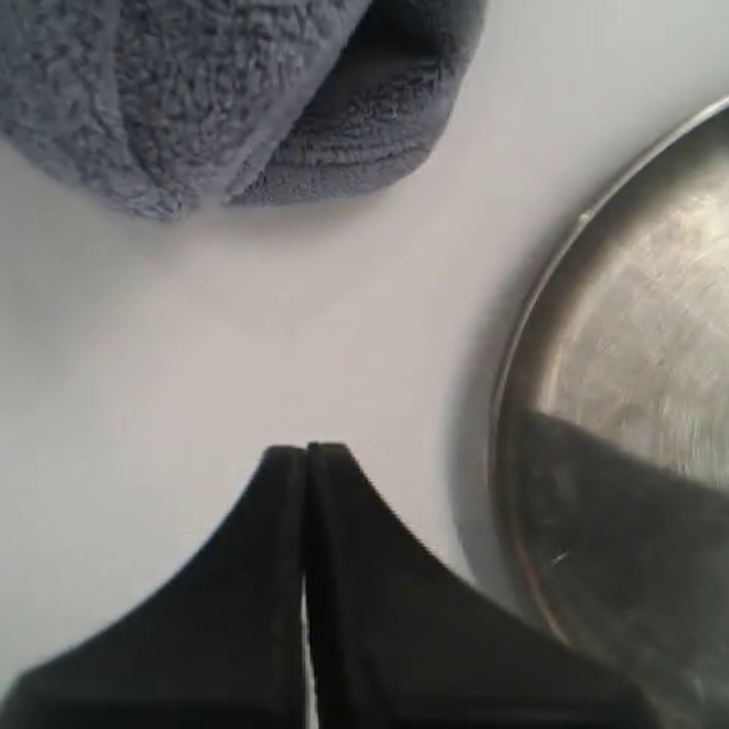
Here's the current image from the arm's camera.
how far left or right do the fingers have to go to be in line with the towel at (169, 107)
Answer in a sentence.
The off-center distance of the towel at (169, 107) from the gripper centerline is 1.0 inches left.

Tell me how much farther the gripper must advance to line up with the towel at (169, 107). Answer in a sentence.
In the gripper's forward direction, the gap from the tips to the towel at (169, 107) measures 1.9 inches.

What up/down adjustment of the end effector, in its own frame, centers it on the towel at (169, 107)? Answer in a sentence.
To line the gripper up with the towel at (169, 107) in its own frame, it must move 2.4 inches up.

